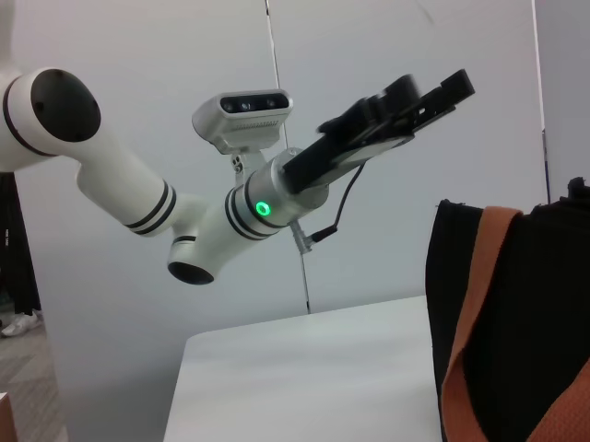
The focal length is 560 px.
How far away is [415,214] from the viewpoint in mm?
891

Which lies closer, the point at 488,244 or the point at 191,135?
the point at 488,244

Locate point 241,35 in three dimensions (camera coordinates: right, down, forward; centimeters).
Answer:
(-8.8, -27.5, 82.3)

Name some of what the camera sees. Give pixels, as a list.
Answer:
- bag (525,313)

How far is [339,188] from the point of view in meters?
0.87

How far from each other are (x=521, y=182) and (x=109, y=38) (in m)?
0.67

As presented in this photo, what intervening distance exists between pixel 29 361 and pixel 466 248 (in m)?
2.91

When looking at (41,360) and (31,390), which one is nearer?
(31,390)

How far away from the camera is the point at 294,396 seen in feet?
1.89

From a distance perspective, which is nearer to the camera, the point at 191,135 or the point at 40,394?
the point at 191,135

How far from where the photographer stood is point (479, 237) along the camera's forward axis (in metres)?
0.30

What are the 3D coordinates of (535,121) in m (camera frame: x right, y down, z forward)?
(0.373, -0.162, 0.900)

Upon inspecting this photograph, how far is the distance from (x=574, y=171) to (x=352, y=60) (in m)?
0.39

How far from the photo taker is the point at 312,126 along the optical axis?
85.3 centimetres

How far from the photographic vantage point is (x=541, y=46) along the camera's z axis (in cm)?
88.7

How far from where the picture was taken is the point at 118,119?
2.681 ft

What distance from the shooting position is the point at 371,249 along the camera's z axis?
2.917ft

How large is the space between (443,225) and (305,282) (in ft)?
1.84
